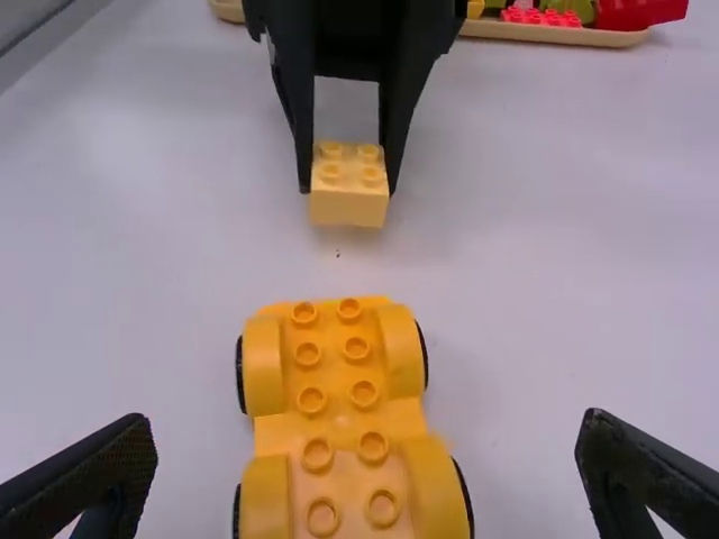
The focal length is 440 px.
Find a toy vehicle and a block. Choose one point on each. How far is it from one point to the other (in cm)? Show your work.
Toy vehicle: pixel (348, 463), depth ≈ 12.3 cm
Block: pixel (348, 188), depth ≈ 17.9 cm
Offset in the image plane ≈ 8.8 cm
Depth offset = 17.9 - 12.3 = 5.6 cm
Straight-line distance = sqrt(offset in the image plane^2 + depth offset^2) = sqrt(8.8^2 + 5.6^2) = 10.4 cm
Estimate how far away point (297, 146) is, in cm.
18.3
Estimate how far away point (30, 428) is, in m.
0.15
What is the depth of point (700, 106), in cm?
30.5
